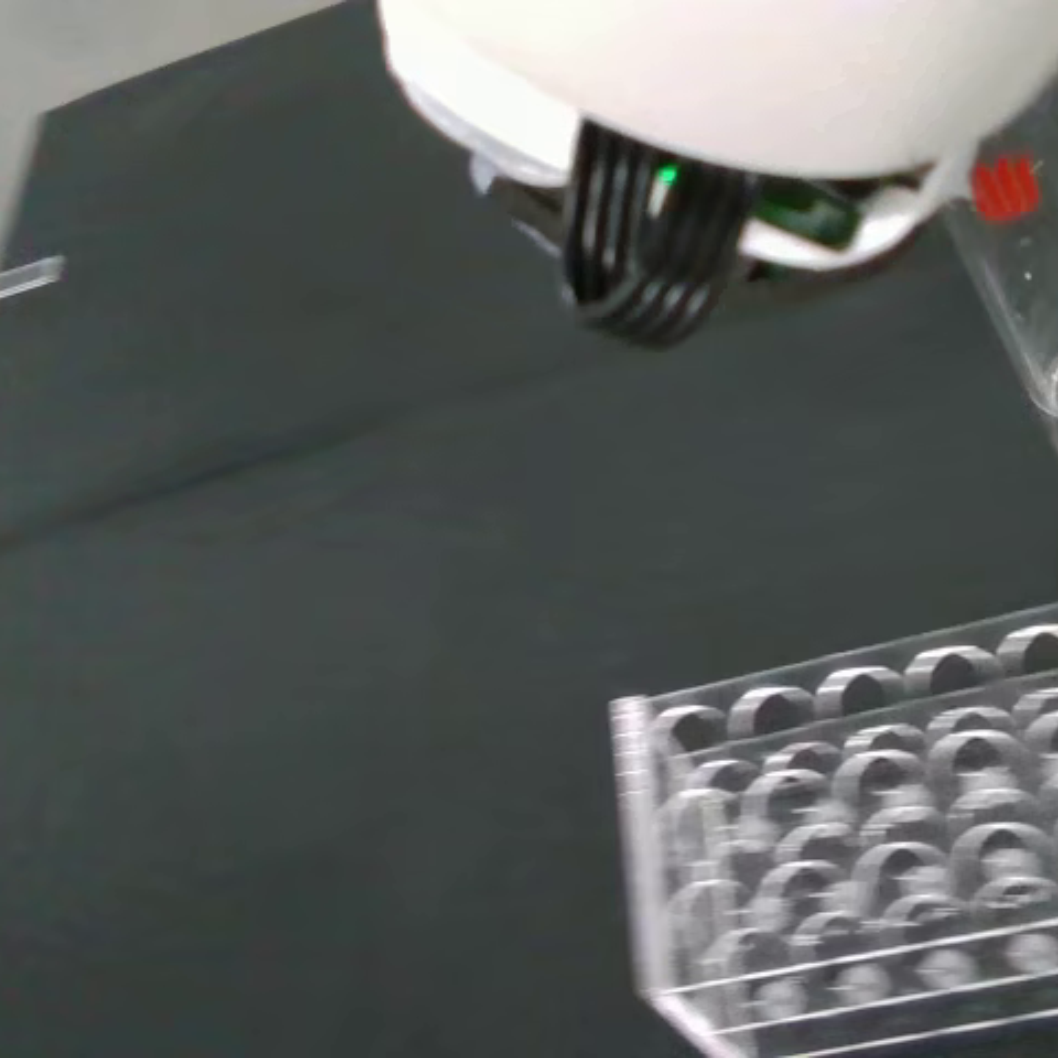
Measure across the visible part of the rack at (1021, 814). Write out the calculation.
True size ~ 10.4 cm
Edge pixels: (980, 624), (1053, 1016)
Size in pixels = sqrt((1053 - 980)**2 + (1016 - 624)**2) = 399 px
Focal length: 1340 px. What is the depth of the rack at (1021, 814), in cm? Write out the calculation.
Depth = focal length * true size / size in pixels = 1340 * 10.4 / 399 = 34.9 cm
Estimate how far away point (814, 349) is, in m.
0.510
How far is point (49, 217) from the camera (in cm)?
73.1
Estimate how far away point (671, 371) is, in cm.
52.6
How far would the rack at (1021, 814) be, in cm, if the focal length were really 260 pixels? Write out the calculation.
Depth = focal length * true size / size in pixels = 260 * 10.4 / 399 = 6.8 cm
